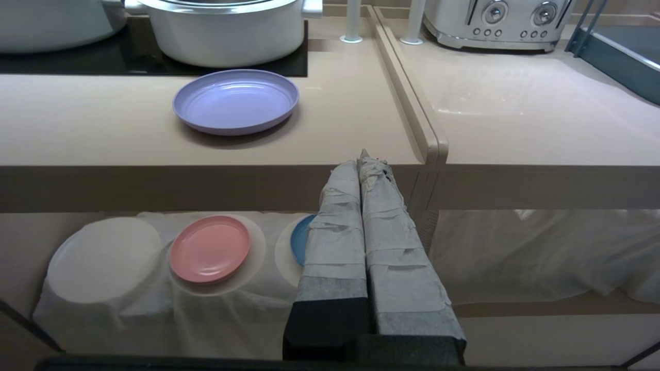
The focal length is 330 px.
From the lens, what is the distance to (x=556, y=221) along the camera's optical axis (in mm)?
739

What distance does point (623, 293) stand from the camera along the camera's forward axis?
933 millimetres

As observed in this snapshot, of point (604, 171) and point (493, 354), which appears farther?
point (493, 354)

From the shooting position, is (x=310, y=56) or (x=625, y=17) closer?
(x=310, y=56)

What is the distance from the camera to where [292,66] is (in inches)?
26.40

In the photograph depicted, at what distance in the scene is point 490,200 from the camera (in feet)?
1.67

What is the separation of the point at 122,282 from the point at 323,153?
631 millimetres

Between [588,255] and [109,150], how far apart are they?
41.62 inches

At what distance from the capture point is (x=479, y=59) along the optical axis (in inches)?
29.39

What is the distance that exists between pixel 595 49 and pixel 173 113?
892 mm

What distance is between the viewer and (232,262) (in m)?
0.80

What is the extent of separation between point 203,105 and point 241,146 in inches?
5.31

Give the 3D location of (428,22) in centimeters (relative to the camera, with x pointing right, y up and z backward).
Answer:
(24.0, 40.4, -81.6)

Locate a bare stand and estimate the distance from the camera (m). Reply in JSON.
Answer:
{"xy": [102, 259], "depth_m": 0.807}

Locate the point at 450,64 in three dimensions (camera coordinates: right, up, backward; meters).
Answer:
(0.259, 0.265, -0.720)

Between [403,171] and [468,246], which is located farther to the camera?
[468,246]

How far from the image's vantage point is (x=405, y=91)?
55.8 centimetres

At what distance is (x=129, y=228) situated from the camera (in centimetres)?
87.3

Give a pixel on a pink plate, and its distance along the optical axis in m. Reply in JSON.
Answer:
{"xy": [210, 249], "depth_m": 0.829}
